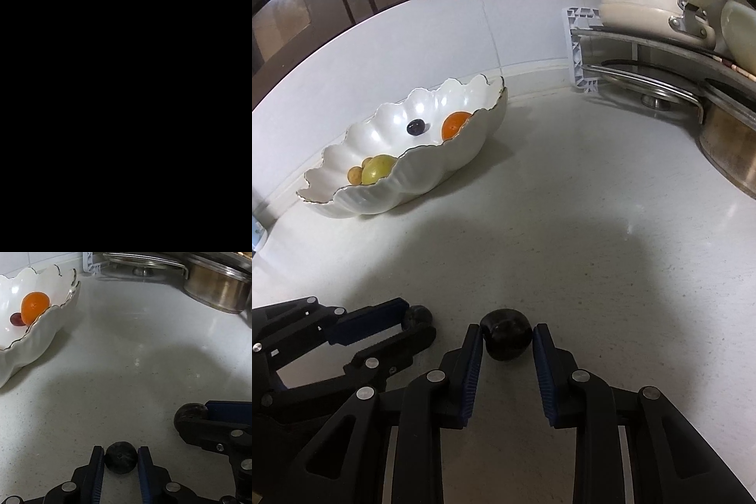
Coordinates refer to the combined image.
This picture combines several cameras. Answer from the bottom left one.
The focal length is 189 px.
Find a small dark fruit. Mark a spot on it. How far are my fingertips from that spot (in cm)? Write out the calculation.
Where the fingertips would meet: pixel (120, 452), depth: about 13.1 cm
Small dark fruit: pixel (121, 461), depth: about 11.8 cm
Forward = object depth - fingertip depth = 11.8 - 13.1 = -1.3 cm
Right of the fingertips: about 0.0 cm
Down from the fingertips: about 0.3 cm
Total distance = sqrt(forward^2 + right^2 + down^2) = sqrt((-1.3)^2 + 0.0^2 + 0.3^2) = 1.3 cm
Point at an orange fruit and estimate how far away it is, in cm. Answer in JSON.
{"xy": [34, 307], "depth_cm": 18.8}
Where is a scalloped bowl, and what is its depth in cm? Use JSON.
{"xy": [0, 377], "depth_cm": 12.7}
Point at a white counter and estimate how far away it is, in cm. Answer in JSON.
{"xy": [152, 355], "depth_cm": 20.1}
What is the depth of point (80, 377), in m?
0.177
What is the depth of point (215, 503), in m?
0.066
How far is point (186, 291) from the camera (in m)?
0.330
